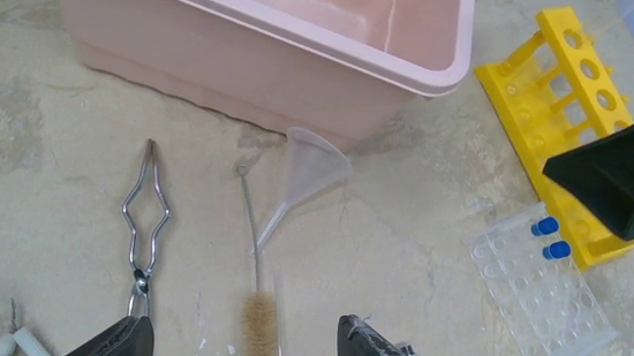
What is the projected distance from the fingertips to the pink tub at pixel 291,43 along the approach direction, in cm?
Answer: 20.5
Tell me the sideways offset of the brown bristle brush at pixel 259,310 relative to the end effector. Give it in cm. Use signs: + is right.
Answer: 0.1
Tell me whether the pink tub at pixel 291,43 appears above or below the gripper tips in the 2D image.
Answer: above
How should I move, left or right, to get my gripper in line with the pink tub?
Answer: right
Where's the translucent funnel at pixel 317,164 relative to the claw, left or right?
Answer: right
